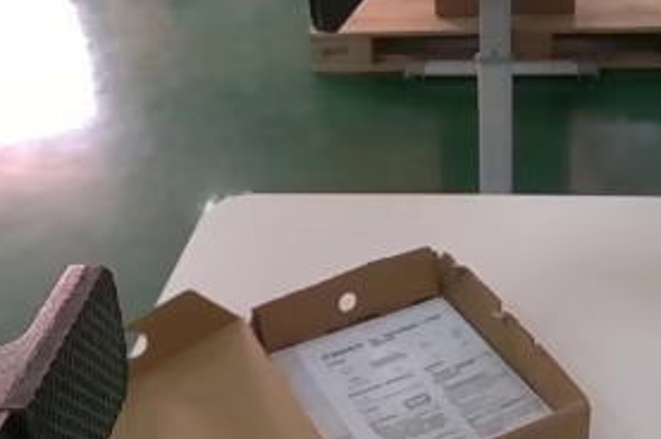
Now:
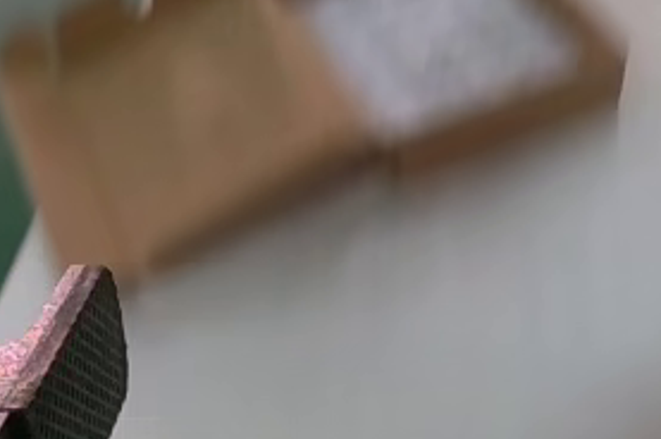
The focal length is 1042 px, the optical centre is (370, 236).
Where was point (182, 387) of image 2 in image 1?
out of view
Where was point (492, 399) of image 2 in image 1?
out of view
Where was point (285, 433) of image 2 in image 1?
out of view
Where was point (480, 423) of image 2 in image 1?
out of view
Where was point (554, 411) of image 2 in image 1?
out of view
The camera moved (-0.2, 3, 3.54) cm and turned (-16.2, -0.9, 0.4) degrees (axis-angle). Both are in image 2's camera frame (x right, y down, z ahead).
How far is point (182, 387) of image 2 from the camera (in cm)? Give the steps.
In image 1: out of view, so can't triangulate
Estimated depth ~ 52.9 cm
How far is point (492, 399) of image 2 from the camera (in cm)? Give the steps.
In image 1: out of view, so can't triangulate
Estimated depth ~ 50.8 cm
